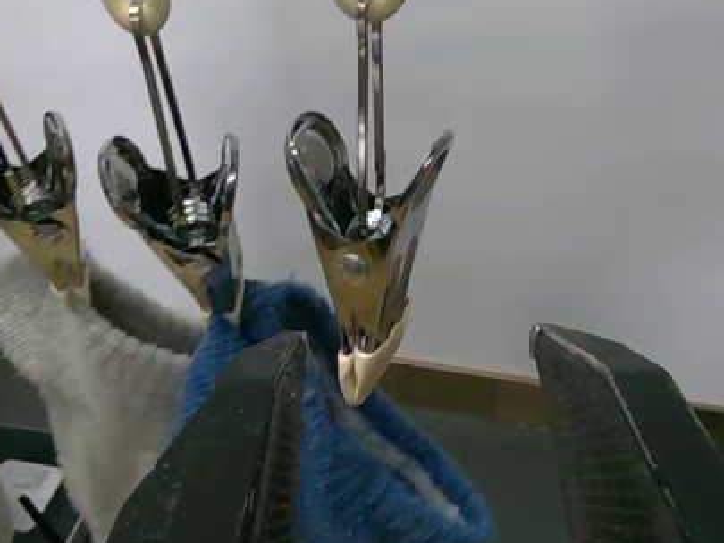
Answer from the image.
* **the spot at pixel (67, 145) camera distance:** 21.3 centimeters
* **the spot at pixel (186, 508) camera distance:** 6.6 centimeters
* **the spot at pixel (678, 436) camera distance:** 7.1 centimeters
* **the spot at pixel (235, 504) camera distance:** 6.5 centimeters
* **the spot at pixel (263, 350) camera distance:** 9.3 centimeters
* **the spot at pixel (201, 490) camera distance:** 6.7 centimeters
